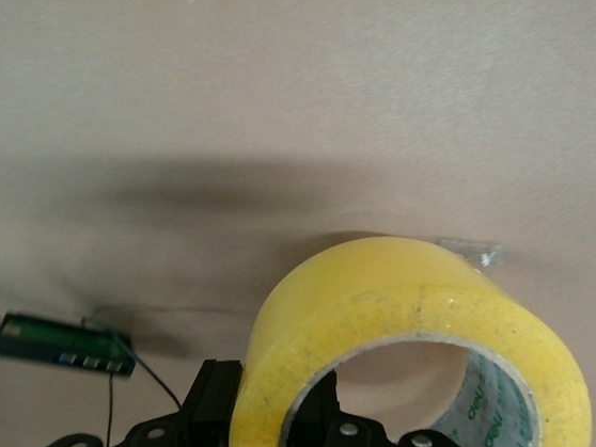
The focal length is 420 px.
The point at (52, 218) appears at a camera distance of 0.19 m.
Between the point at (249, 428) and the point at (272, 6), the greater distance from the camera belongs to the point at (272, 6).
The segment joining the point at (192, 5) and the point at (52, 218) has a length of 0.11 m.
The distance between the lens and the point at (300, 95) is 0.17 m.
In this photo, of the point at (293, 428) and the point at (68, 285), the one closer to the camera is the point at (293, 428).
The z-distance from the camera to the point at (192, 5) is 0.17 m.
